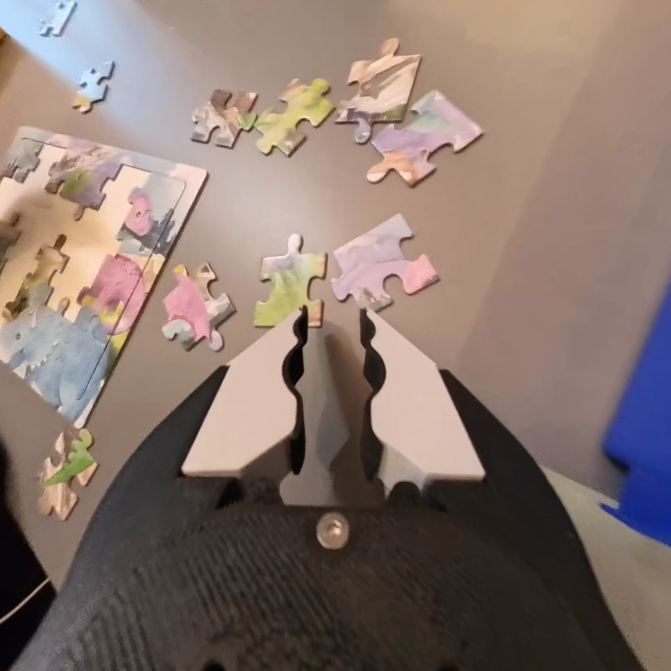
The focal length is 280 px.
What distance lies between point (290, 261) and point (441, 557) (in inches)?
6.45

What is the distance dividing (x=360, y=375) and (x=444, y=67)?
0.639 feet

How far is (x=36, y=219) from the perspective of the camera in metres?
0.276

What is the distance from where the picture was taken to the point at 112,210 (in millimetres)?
244

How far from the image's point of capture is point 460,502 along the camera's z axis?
0.058 m

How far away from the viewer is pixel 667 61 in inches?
5.34

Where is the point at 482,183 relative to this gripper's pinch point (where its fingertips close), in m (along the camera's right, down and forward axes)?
(0.080, -0.068, 0.000)

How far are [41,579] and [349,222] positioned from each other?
1.105ft

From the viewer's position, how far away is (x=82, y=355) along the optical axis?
0.221m

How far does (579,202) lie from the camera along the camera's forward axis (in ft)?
0.448

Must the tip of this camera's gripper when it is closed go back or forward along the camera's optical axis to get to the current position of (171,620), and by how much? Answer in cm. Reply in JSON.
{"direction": "back", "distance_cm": 11.3}

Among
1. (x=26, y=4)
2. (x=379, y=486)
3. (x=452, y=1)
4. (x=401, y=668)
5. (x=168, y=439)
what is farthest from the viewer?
(x=26, y=4)

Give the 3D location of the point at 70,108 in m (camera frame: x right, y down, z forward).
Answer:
(-0.280, -0.240, 0.298)

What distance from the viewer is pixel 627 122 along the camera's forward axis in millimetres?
136

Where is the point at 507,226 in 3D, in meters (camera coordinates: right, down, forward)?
(0.088, -0.056, 0.145)

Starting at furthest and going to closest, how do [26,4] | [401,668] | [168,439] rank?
[26,4]
[168,439]
[401,668]

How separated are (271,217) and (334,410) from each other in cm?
13.5

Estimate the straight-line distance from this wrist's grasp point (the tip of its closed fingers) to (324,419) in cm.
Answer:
6.1

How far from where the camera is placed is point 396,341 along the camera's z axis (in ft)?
0.345

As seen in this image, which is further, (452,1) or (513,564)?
(452,1)

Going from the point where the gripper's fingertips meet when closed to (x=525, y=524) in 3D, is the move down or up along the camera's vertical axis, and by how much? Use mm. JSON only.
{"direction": "down", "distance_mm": 51}

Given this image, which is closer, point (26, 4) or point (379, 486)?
point (379, 486)

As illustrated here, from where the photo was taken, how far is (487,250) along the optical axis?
14.6 centimetres

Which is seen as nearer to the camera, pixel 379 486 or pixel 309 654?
pixel 309 654

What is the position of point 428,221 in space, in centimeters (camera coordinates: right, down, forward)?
(5.2, -6.4, 15.8)

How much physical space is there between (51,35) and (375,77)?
0.448 m

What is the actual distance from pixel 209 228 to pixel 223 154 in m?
0.061
